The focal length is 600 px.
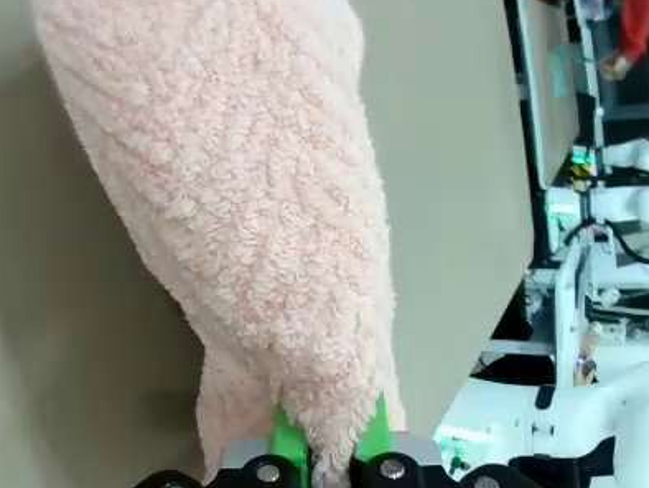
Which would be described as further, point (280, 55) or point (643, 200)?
point (643, 200)

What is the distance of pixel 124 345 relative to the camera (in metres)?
0.233

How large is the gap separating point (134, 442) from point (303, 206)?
16.7 centimetres

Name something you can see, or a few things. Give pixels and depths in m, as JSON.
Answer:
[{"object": "towel", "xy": [221, 162], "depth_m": 0.112}]

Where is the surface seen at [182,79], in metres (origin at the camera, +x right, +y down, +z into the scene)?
(-0.027, -0.031, 0.110)

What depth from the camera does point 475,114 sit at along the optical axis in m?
0.686

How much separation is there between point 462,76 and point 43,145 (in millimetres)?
538

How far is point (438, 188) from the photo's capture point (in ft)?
1.837

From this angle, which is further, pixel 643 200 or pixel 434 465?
pixel 643 200

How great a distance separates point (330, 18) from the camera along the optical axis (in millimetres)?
121

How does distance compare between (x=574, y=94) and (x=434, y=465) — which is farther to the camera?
(x=574, y=94)

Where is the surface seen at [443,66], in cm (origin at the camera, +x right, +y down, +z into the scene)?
(12.3, -18.2, 58.8)

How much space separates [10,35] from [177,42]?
119mm

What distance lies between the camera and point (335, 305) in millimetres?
118

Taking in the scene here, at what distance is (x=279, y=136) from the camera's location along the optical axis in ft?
0.379

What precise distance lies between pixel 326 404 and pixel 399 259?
14.16 inches

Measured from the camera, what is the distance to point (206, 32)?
0.111 m

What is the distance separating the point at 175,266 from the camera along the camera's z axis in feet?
0.379
